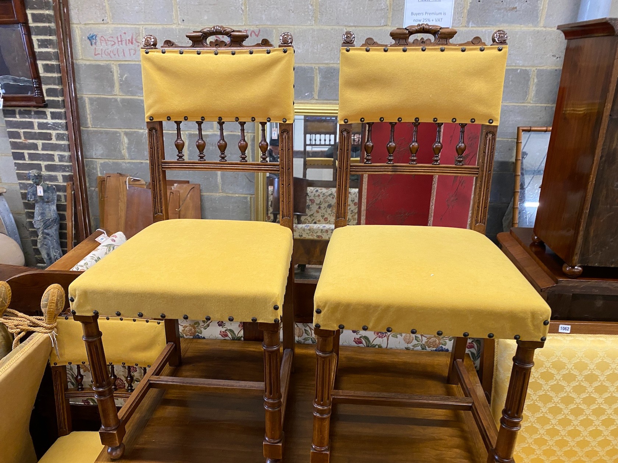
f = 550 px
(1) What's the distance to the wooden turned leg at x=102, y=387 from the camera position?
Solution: About 1.31 m.
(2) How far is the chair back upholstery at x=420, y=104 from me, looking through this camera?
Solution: About 1.40 m.
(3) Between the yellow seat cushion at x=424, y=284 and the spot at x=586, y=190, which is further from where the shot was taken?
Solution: The spot at x=586, y=190.
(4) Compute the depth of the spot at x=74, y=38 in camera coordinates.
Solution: About 2.03 m.
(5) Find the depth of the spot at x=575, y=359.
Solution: About 1.49 m.
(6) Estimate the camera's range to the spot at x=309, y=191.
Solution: About 2.05 m.
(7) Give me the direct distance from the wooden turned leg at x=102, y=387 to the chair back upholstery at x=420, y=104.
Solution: About 1.05 m.
